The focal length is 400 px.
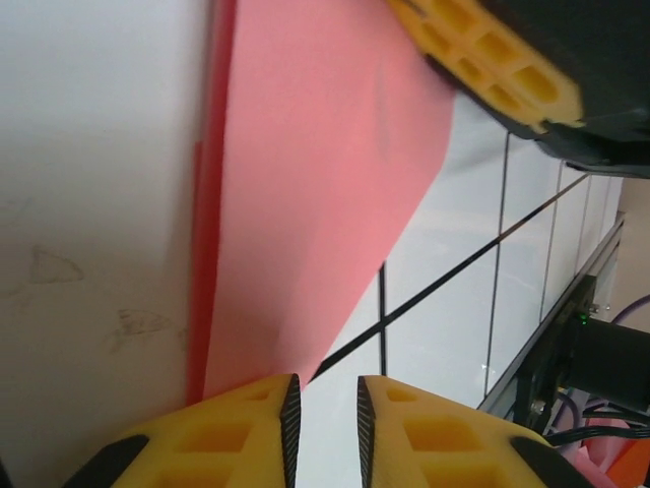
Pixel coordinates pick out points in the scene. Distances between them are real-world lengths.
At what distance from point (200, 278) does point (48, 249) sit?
0.027 metres

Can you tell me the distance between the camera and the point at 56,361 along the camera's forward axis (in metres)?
0.063

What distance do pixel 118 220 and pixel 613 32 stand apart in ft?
0.286

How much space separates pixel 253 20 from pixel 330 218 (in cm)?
4.8

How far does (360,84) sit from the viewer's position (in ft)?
0.338

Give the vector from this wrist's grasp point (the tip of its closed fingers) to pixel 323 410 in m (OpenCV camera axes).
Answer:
(-0.001, 0.014, 0.025)

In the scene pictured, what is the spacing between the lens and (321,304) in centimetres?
10.9

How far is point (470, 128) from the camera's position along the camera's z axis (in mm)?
154

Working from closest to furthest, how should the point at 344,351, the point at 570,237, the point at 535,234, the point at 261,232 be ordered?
the point at 261,232 → the point at 344,351 → the point at 535,234 → the point at 570,237

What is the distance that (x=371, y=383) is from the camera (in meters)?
0.083

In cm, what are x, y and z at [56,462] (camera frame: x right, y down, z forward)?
(-4.5, 3.6, 6.6)

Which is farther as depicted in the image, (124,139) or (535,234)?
(535,234)

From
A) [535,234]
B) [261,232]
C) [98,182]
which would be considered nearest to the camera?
[98,182]

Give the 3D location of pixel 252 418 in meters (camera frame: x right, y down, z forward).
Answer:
(-0.013, 0.031, 0.071)

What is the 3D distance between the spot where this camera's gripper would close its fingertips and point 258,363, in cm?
1.8

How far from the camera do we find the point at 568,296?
355 mm

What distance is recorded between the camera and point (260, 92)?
82 millimetres

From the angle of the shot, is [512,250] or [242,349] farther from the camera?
[512,250]

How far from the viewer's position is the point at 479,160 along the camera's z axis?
166 mm

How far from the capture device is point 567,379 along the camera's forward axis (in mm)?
334

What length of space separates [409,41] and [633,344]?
1.051 ft

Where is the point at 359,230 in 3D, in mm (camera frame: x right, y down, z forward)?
(10, -5, 115)

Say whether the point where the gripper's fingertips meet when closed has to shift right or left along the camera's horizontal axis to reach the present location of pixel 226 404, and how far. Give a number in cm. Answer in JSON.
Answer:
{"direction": "left", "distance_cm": 1.9}

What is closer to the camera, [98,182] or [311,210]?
[98,182]

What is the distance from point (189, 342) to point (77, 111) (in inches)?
1.81

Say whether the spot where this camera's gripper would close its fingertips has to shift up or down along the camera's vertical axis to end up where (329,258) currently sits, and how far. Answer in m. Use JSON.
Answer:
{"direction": "up", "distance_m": 0.031}
